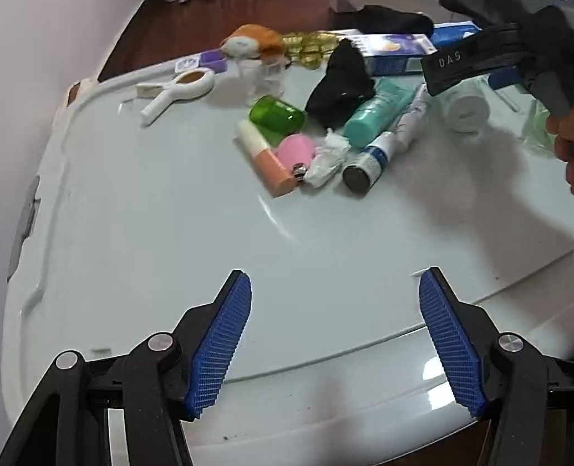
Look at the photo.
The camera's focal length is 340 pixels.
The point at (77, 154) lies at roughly 0.311 meters from the camera.
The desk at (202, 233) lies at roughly 0.246 meters from the camera.
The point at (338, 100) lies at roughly 0.273 meters from the camera.
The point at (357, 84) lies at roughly 0.281 meters from the camera.
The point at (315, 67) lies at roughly 0.356 meters from the camera.
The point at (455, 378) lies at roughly 0.078 meters from the camera.
